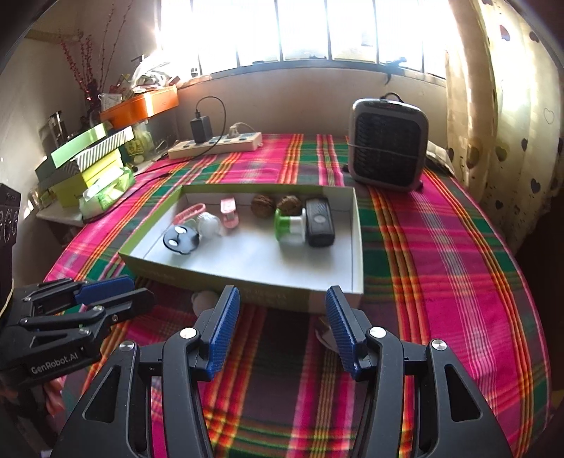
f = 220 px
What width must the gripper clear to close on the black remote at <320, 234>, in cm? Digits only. 2.6
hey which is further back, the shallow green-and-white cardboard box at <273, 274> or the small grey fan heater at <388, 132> small grey fan heater
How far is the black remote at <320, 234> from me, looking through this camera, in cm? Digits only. 20.4
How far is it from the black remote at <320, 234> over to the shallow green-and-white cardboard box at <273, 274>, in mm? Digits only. 58
